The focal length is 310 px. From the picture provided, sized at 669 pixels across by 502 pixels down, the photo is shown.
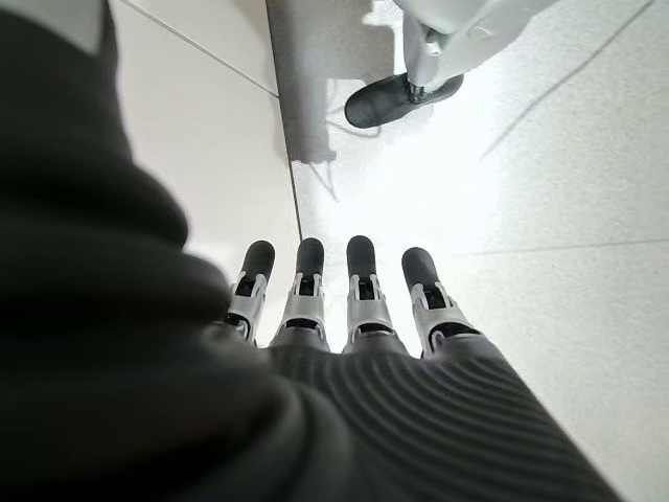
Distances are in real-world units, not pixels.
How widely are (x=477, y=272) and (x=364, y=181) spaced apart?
250 millimetres

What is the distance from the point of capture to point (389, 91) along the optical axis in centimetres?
45.7

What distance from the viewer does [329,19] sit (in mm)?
495

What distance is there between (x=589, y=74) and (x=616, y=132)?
0.293 feet

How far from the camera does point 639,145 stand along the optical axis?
1.390 feet

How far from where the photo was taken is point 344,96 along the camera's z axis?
0.52 metres

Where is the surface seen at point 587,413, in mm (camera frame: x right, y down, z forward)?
(484, 277, 526)

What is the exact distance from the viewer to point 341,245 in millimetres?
589

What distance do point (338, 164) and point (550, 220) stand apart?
0.35m

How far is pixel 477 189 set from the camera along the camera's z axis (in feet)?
1.65

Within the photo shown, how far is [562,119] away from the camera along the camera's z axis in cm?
44.5

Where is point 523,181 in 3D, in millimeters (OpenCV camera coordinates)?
(333, -111, 480)

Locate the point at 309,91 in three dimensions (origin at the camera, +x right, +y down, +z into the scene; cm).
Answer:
(0.4, -27.5, 52.9)

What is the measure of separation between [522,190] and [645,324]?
0.931ft

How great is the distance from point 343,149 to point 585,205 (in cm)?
37.9

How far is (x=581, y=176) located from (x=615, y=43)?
0.588 ft

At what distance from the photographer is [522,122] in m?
0.46

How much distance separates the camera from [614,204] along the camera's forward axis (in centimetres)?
44.9
